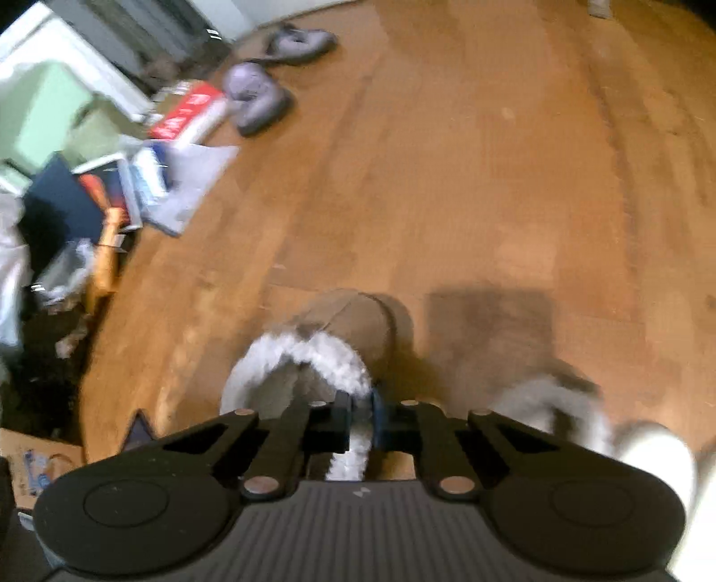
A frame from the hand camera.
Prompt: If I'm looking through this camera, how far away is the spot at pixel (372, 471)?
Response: It's roughly 23.5 centimeters from the lens.

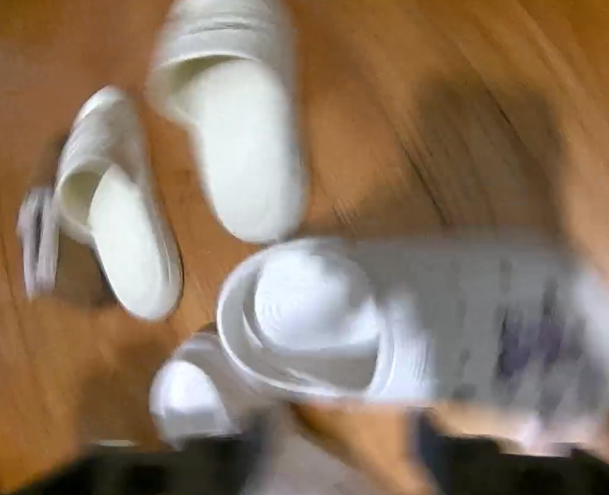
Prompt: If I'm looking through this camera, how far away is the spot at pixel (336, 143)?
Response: It's roughly 34.7 centimeters from the lens.

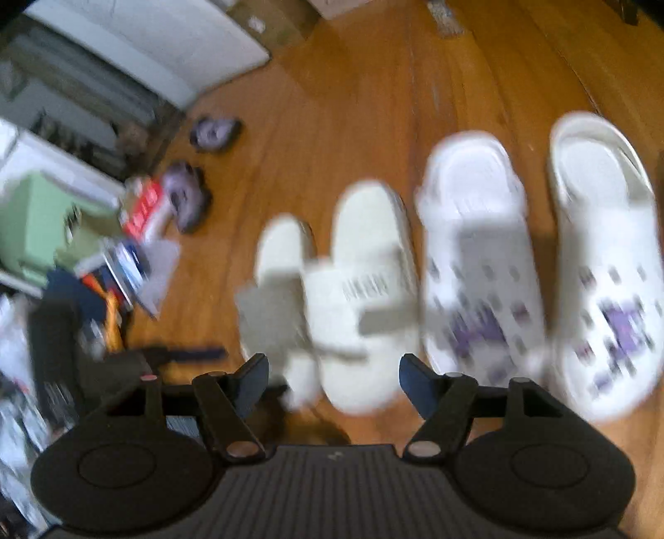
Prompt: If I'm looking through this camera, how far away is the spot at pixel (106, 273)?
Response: It's roughly 73.1 centimeters from the lens.

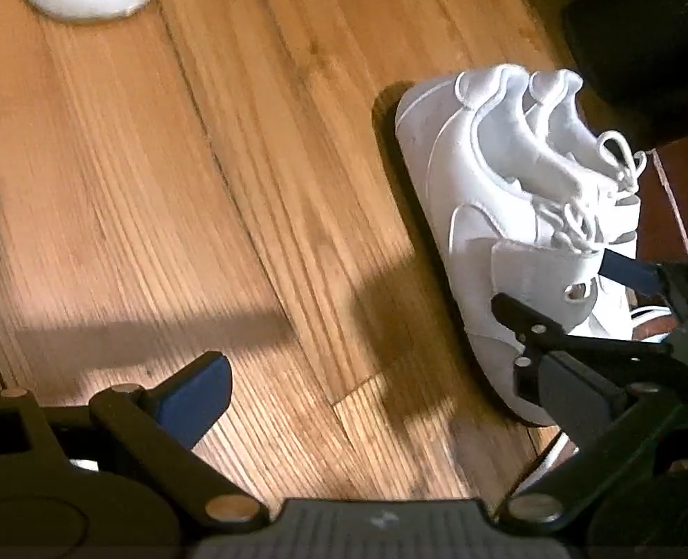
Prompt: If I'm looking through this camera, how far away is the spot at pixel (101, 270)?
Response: It's roughly 19.5 centimeters from the lens.

